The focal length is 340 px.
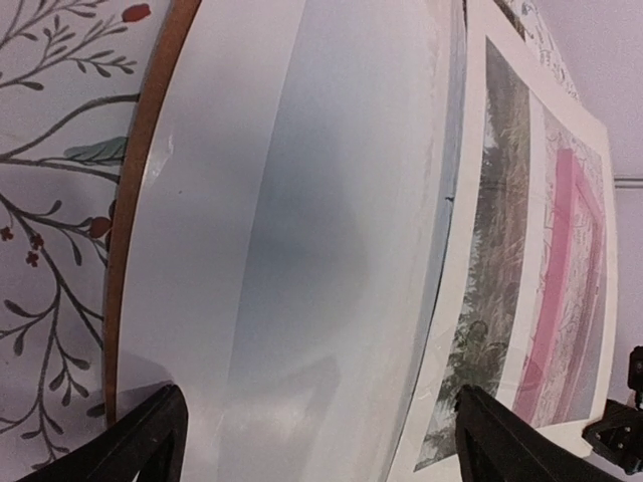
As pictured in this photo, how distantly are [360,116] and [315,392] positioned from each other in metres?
0.115

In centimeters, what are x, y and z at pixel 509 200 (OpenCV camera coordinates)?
(14.0, -2.6, 22.3)

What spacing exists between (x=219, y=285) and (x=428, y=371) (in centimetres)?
12.9

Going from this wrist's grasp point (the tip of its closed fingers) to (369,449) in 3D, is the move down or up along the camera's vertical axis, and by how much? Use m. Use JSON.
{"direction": "down", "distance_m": 0.059}

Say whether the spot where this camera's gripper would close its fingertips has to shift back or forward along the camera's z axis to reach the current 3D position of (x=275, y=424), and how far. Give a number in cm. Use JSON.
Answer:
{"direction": "forward", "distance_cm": 2.6}

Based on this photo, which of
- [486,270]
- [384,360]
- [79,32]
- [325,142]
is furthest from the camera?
[486,270]

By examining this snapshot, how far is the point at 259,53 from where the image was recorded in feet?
0.352

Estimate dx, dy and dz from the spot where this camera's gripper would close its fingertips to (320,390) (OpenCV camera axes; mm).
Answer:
(1, 11, 37)

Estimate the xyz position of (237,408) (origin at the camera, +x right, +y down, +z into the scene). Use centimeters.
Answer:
(-2.9, 6.2, 11.0)

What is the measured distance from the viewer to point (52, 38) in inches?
2.66

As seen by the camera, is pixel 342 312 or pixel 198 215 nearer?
pixel 198 215

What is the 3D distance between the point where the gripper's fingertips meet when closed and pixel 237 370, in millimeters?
33

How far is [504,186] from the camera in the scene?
21.8 cm

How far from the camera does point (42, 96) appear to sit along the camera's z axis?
6.9cm

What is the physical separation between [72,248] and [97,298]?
16mm

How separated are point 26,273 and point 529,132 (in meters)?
0.334

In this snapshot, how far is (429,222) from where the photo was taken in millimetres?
165

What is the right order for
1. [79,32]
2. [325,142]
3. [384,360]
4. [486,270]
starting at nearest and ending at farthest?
[79,32], [325,142], [384,360], [486,270]

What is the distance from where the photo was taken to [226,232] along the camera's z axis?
10.6 centimetres

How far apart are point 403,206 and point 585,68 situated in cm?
51.2

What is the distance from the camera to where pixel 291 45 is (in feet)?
0.377

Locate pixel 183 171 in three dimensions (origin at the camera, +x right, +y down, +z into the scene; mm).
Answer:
(-41, -20, 96)

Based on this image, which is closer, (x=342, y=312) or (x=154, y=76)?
(x=154, y=76)

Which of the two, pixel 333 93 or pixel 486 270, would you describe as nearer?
pixel 333 93

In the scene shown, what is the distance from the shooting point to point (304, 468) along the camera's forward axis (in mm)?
129

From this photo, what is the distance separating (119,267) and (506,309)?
0.249m

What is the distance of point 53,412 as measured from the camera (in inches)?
2.89
